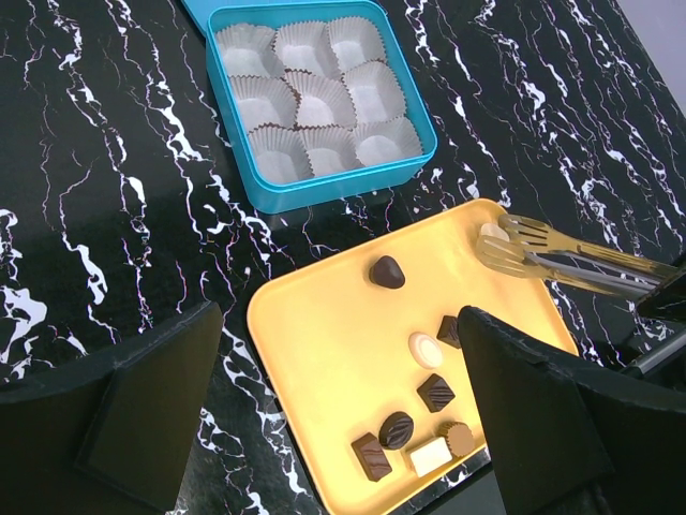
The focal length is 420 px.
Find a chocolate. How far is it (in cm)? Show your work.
Position in the image: (397, 431)
Edges: (388, 447), (405, 413)
Span in pixels = sqrt((405 - 388)**2 + (447 - 413)**2) = 38 px
Actual span ~ 3.3 cm
Distance = focal length * actual span / span in pixels = 420 * 3.3 / 38 = 36.5 cm
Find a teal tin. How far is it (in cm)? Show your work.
Position in the image: (389, 172)
Edges: (220, 115), (403, 55)
Span in pixels = sqrt((403 - 220)**2 + (115 - 55)**2) = 193 px
Actual span ~ 19.6 cm
Distance = focal length * actual span / span in pixels = 420 * 19.6 / 193 = 42.7 cm
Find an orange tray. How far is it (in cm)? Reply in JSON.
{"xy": [329, 332], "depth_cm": 38.4}
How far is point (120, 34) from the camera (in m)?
0.401
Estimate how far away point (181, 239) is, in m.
0.370
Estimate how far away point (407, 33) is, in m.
0.508
